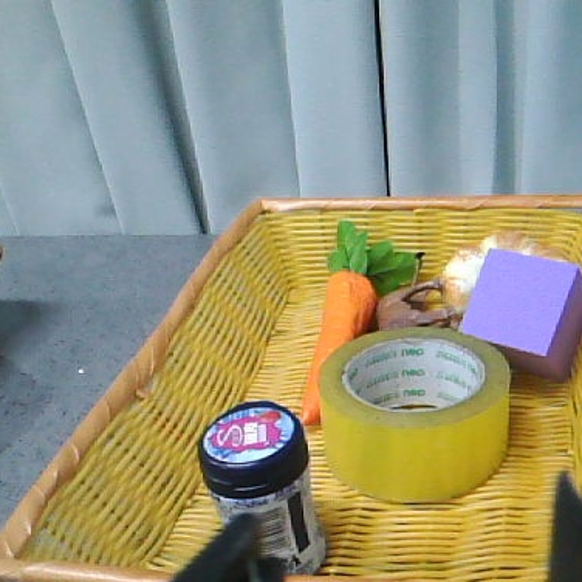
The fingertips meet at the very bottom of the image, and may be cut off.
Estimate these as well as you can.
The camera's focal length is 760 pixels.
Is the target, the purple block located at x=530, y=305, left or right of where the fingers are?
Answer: My answer: right.
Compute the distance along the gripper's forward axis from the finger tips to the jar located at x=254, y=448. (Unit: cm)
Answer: Roughly 19.7 cm ahead of the tips.
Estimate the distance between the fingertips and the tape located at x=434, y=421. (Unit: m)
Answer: 0.278 m away.
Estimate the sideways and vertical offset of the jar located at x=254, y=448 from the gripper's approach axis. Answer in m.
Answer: Aligning the claw with the jar located at x=254, y=448 in the gripper's own frame takes 0.066 m left and 0.084 m down.
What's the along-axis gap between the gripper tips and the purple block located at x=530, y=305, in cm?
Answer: Something like 34.5 cm.
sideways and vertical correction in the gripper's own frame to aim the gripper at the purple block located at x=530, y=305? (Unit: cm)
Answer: The in-plane displacement from the gripper axis to the purple block located at x=530, y=305 amounts to 7.6 cm right and 6.4 cm down.
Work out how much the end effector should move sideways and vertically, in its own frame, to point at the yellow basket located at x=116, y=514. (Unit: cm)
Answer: The gripper should go 14.3 cm left and 13.6 cm down.
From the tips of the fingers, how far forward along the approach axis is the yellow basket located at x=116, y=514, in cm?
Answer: Estimated 22.8 cm.
